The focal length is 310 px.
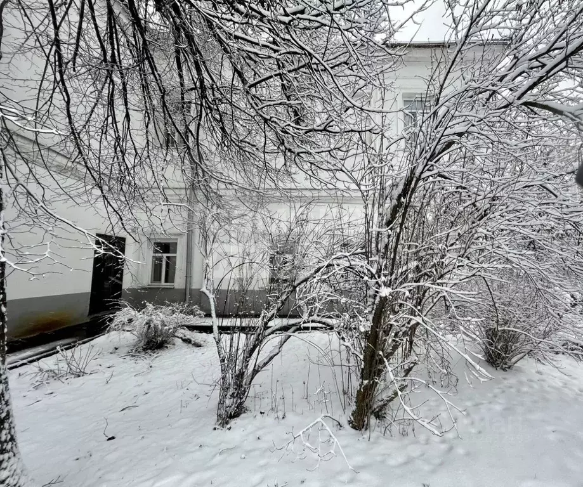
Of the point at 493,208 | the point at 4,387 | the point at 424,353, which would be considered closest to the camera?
the point at 4,387

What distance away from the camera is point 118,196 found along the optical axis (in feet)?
12.9

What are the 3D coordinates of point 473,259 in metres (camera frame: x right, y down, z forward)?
(1.81, 0.15, 3.10)

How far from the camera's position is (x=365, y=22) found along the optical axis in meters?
3.41

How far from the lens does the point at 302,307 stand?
4.21m

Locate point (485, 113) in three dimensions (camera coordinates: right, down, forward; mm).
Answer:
(1722, -1151, 2768)

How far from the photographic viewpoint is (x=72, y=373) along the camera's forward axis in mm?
5453

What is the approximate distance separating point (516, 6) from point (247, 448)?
539 centimetres

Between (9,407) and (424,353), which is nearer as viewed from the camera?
(9,407)

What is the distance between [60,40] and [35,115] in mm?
718

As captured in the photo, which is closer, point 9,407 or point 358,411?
point 9,407

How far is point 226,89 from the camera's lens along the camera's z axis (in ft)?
12.6

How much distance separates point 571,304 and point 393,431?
9.84 feet

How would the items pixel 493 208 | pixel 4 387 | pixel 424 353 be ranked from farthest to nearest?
pixel 424 353 → pixel 493 208 → pixel 4 387

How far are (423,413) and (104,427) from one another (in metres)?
4.14

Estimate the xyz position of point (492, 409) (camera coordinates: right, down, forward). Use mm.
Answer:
(2699, 2235, 4188)

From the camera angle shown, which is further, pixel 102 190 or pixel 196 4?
pixel 102 190

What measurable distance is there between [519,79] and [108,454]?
5735 mm

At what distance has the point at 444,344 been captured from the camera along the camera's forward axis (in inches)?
130

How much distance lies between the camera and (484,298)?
158 inches

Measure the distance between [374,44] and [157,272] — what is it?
9.86 metres

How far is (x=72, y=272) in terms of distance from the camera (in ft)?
26.3

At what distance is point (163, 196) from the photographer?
4.54 m
